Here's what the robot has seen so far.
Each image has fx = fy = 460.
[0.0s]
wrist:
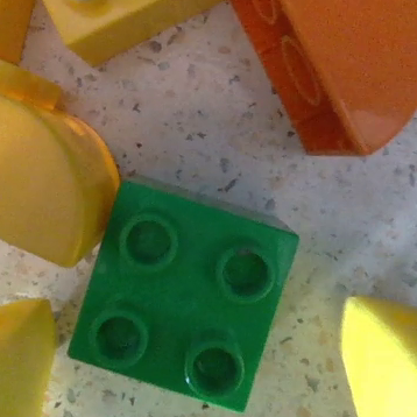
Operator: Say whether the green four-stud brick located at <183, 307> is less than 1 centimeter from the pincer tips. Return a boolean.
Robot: false
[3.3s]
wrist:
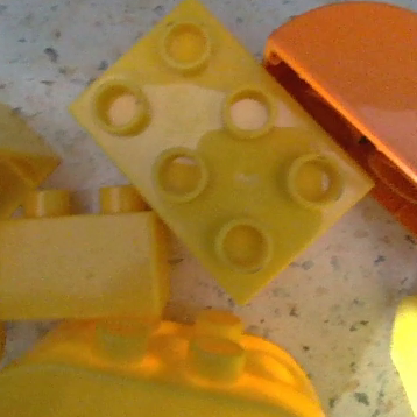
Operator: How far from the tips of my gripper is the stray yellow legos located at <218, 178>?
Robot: 3.3 centimeters
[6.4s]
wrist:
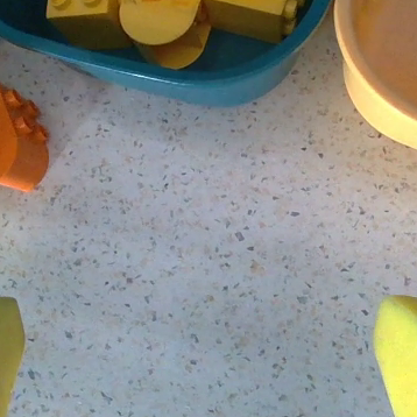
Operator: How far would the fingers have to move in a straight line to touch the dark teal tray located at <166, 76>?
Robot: 10.2 centimeters
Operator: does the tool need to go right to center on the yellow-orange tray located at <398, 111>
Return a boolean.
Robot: true
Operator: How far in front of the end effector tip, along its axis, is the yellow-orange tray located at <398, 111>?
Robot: 7.7 centimeters
